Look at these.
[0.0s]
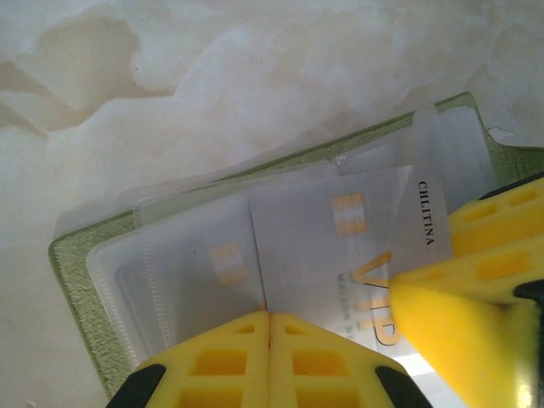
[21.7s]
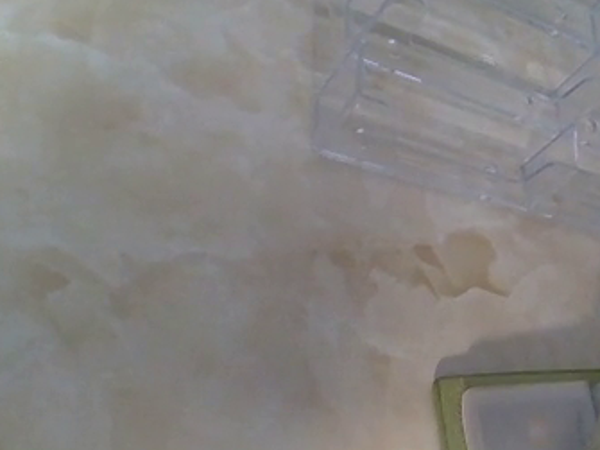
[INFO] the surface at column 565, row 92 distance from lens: 332 millimetres
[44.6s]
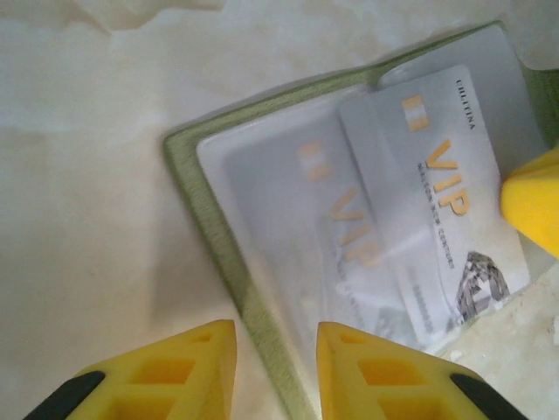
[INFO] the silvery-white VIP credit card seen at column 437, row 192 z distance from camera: 118 millimetres
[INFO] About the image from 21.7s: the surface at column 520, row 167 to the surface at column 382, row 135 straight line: 70 millimetres
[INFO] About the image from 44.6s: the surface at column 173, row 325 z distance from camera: 96 millimetres
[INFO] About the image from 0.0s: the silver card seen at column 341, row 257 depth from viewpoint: 96 millimetres
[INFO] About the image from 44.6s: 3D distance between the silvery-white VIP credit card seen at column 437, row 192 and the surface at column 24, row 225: 124 millimetres
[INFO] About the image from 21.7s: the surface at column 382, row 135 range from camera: 271 millimetres
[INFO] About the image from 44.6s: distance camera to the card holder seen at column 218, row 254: 101 millimetres
